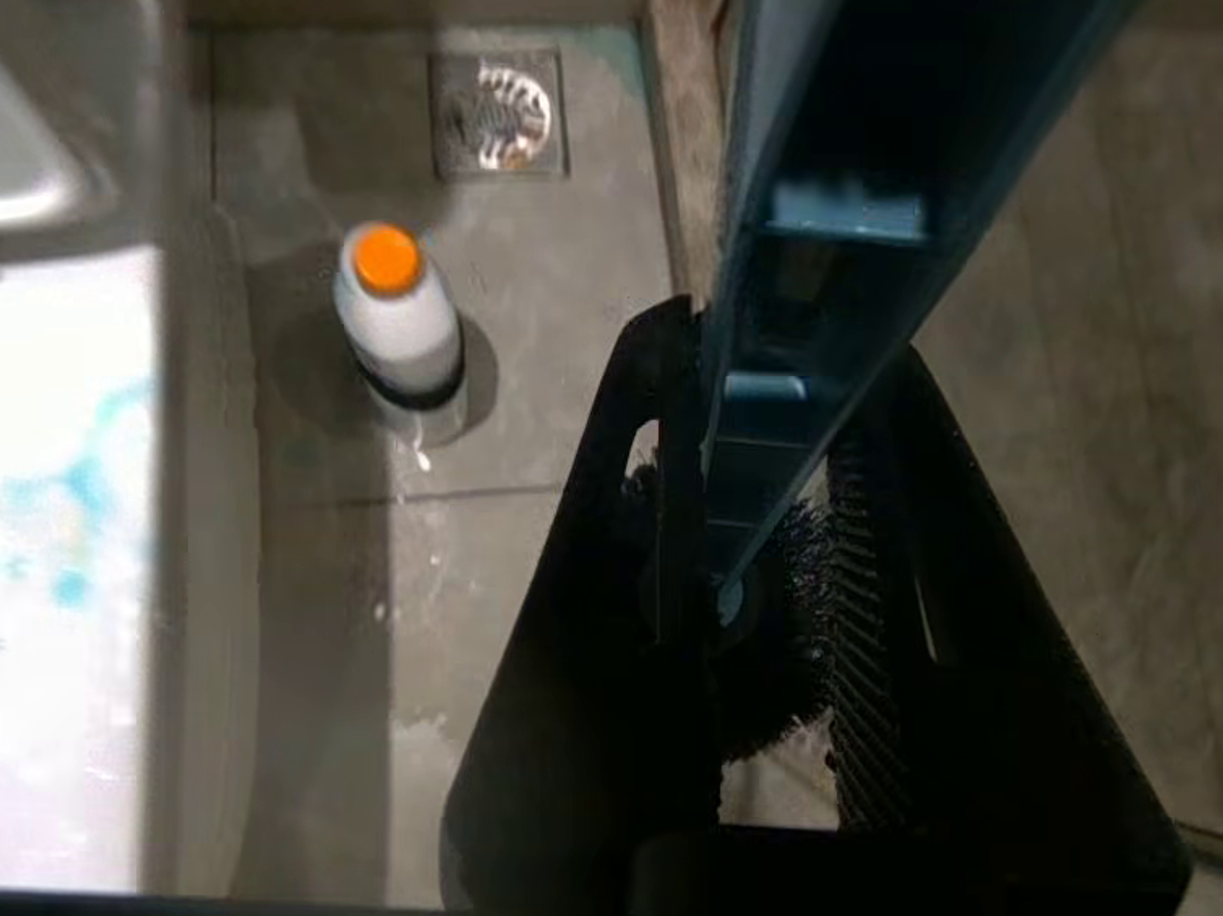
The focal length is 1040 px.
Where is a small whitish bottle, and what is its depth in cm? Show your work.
Location: (398, 325)
Edges: (348, 339), (447, 292)
Size in pixels = √((447 − 348)² + (339 − 292)²) = 110 px
Real size ≈ 5.7 cm
Depth = focal length × real size ÷ size in pixels = 1040 × 5.7 ÷ 110 = 53.9 cm
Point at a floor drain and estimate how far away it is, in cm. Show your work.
Location: (498, 112)
Edges: (431, 117), (563, 111)
Size in pixels = √((563 − 431)² + (117 − 111)²) = 132 px
Real size ≈ 9.6 cm
Depth = focal length × real size ÷ size in pixels = 1040 × 9.6 ÷ 132 = 75.6 cm
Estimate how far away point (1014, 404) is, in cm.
78.6
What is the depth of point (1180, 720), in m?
0.741
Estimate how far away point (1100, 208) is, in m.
0.837
